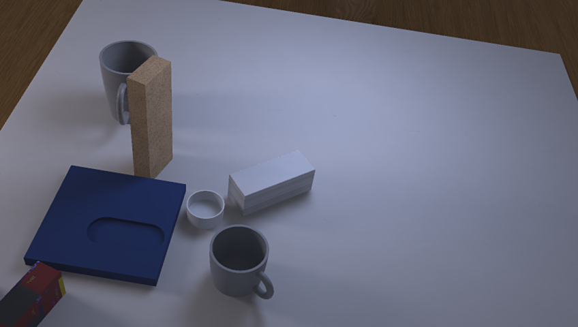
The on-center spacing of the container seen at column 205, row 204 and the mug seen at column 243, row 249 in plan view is 11.8cm.
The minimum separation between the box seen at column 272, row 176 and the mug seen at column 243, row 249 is 6.7cm.
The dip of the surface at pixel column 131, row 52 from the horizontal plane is 88°.
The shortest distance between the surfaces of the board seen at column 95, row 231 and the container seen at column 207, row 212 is 1.1cm.
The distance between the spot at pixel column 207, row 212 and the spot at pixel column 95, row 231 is 16.2cm.
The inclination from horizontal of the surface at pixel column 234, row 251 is 83°.
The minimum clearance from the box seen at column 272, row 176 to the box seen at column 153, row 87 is 11.5cm.
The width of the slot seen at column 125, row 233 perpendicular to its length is 4.9cm.
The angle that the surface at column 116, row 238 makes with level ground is 0°.
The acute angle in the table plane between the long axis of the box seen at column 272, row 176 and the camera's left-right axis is 32°.
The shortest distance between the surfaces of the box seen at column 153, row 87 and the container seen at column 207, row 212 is 7.7cm.
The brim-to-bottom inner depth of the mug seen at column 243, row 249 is 6.3cm.
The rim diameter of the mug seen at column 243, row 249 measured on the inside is 7.2cm.
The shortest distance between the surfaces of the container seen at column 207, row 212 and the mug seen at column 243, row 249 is 5.2cm.
